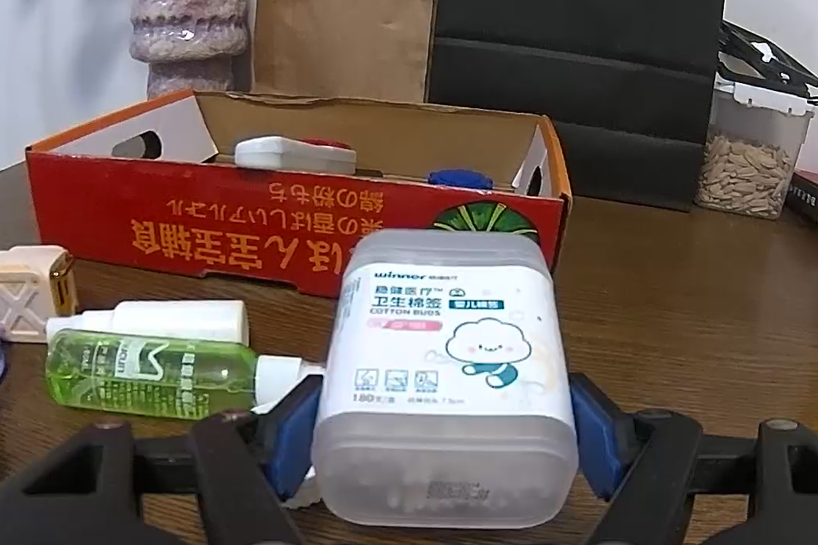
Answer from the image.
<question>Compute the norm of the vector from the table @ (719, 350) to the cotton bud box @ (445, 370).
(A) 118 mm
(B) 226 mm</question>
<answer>B</answer>
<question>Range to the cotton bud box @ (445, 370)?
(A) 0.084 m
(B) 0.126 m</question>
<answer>B</answer>
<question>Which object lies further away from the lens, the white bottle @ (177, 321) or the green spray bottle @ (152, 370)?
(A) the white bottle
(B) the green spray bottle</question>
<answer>A</answer>
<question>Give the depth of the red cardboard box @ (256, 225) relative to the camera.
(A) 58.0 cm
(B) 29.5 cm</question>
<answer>B</answer>
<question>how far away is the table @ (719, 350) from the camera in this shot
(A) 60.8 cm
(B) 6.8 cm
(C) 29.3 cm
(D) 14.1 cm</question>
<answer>C</answer>
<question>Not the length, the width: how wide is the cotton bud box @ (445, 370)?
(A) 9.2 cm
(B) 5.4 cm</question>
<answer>B</answer>
